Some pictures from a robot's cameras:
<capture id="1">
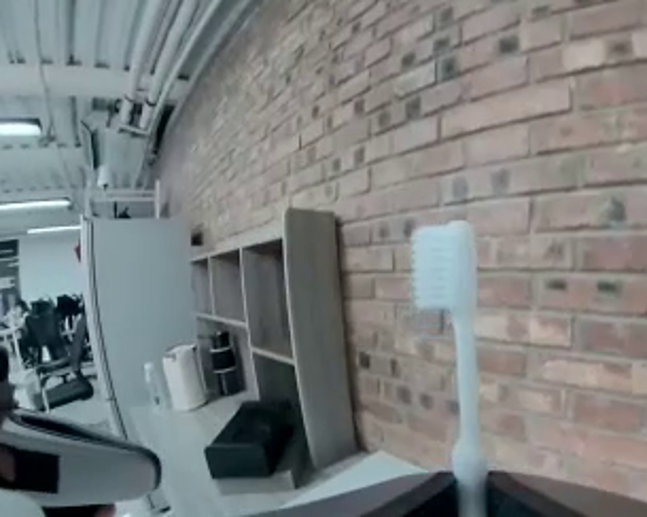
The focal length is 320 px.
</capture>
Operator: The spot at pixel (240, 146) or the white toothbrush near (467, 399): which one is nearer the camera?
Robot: the white toothbrush near (467, 399)
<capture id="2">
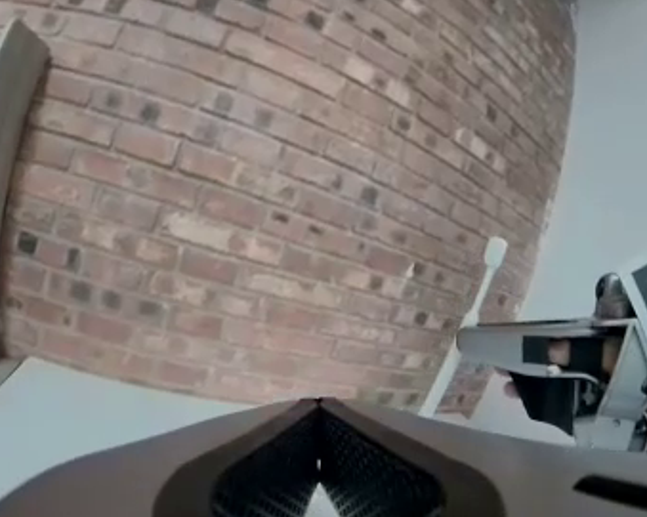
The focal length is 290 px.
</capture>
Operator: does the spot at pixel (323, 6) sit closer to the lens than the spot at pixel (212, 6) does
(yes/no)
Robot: no
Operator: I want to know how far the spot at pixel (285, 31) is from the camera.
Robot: 0.464 m
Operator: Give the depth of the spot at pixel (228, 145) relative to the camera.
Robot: 0.477 m
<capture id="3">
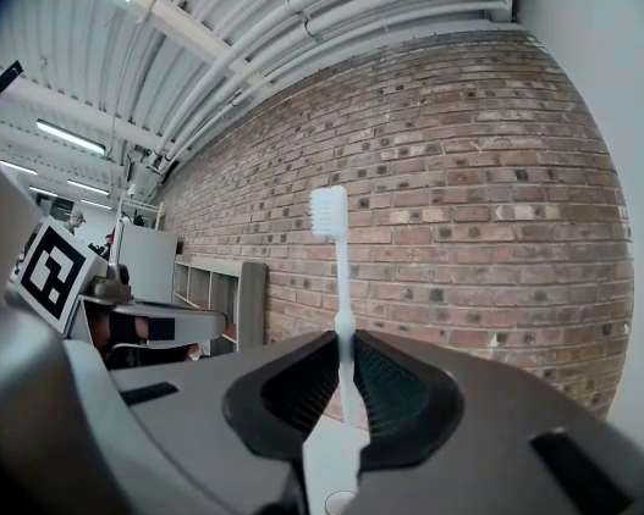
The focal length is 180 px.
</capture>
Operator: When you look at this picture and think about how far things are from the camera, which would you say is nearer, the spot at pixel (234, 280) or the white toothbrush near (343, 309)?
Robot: the white toothbrush near (343, 309)
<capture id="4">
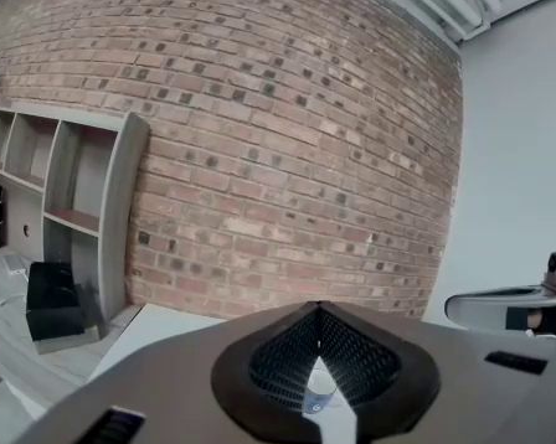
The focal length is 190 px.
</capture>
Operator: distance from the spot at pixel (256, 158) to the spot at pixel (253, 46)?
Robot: 0.415 m
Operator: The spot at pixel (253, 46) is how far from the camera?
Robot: 0.515 m
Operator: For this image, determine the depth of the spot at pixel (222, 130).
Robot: 0.550 m
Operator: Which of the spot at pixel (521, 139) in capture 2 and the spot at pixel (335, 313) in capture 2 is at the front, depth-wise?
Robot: the spot at pixel (335, 313) in capture 2
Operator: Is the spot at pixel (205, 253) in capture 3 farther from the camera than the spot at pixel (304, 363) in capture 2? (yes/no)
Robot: yes
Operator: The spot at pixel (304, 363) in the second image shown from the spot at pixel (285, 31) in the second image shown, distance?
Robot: 0.685 m
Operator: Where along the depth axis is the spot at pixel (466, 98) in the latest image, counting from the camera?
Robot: 0.643 m
